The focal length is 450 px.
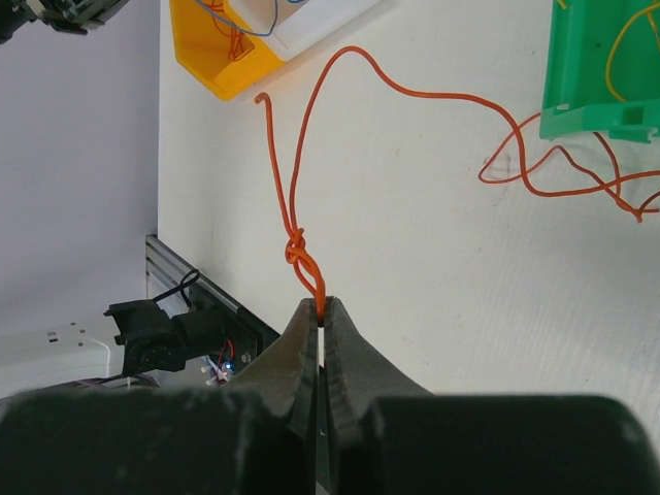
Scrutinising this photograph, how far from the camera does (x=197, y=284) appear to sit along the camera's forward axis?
664 mm

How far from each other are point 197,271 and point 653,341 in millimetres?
560

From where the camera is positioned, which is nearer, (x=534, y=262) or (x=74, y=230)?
(x=534, y=262)

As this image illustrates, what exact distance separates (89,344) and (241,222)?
22.3 cm

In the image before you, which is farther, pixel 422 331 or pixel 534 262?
pixel 422 331

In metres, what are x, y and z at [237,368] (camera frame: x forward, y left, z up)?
(0.594, 0.124, -0.163)

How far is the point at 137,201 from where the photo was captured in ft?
2.624

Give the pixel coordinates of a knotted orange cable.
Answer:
(298, 248)

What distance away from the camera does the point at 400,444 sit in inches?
1.20

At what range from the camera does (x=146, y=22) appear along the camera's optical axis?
71.4cm

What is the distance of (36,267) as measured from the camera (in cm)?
73.5

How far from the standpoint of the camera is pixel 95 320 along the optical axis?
1.751 feet

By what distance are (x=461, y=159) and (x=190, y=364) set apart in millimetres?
514

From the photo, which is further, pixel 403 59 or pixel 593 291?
pixel 403 59

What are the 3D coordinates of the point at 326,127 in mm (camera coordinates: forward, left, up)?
(416, 4, 112)

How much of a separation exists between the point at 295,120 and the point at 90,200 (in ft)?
1.580

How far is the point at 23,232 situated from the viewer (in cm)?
70.4

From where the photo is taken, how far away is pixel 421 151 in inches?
13.32

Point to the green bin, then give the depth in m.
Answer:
(612,108), 0.173 m
